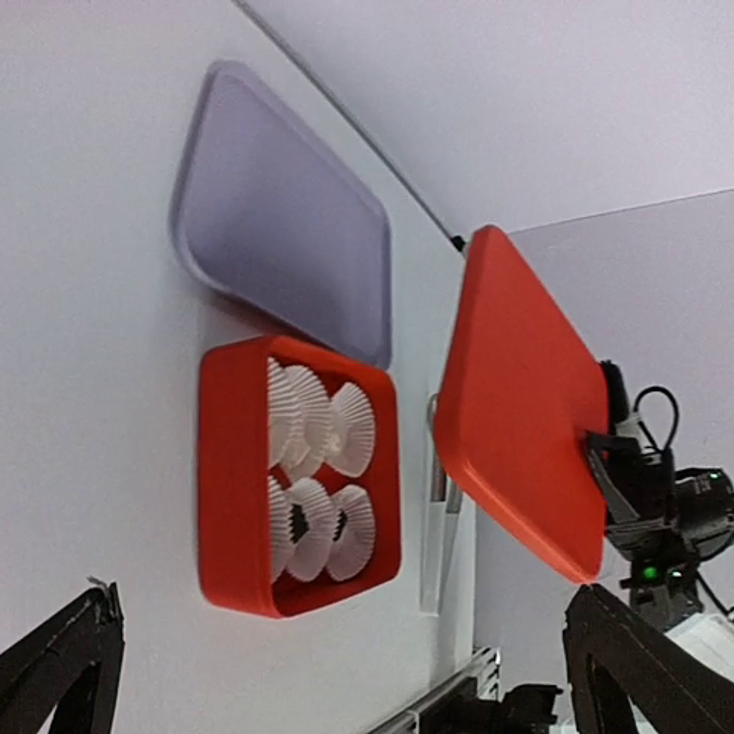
Q: Teleop check — nudging the hand 20 cm forward, would it still be short of the grey tray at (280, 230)? Write 1 for yes and 0 for no.
A: 1
Q: how much left or right till im lined up with the grey tray
A: left by 5.8 cm
